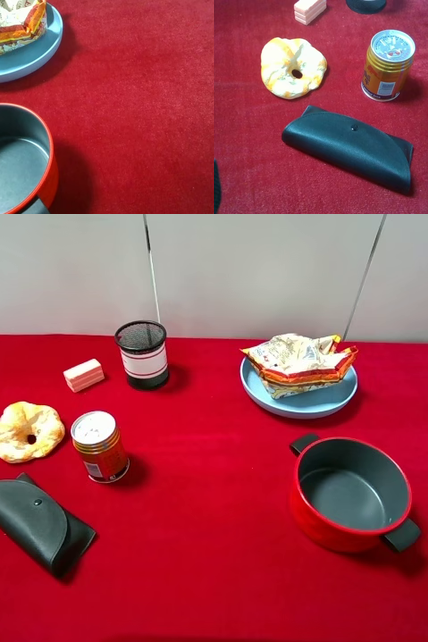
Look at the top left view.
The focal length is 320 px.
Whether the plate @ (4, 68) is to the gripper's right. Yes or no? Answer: No
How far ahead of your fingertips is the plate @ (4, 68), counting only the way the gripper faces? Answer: 16.1 inches
